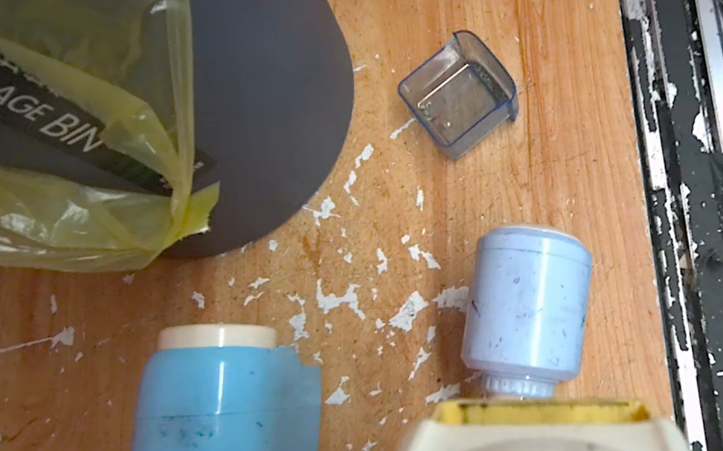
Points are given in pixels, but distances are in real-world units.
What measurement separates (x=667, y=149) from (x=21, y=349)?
393mm

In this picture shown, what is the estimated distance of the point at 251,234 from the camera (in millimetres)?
358

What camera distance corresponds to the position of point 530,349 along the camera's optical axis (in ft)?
0.727

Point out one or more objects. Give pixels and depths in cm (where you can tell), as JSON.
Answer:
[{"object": "small greyish clear tray", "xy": [461, 94]}, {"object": "shavings", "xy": [338, 301], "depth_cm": 34.5}]

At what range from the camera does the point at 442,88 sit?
1.161 feet

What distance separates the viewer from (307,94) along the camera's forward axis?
31.3 centimetres

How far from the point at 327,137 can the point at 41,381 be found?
0.204m

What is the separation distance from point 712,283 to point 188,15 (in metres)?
0.278

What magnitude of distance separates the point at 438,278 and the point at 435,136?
0.080m

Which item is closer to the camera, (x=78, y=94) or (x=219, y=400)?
(x=78, y=94)

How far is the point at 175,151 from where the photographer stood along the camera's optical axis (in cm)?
22.1

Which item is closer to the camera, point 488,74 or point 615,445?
point 615,445

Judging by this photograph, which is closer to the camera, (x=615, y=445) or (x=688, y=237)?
(x=615, y=445)

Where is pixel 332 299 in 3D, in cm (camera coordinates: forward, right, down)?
(34.7, -1.2, 4.0)

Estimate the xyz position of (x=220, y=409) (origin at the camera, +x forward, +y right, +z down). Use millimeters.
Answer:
(262, -53, 72)

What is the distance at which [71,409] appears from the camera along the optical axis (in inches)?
14.77

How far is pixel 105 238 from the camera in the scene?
23.4 centimetres

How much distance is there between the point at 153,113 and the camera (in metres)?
0.209
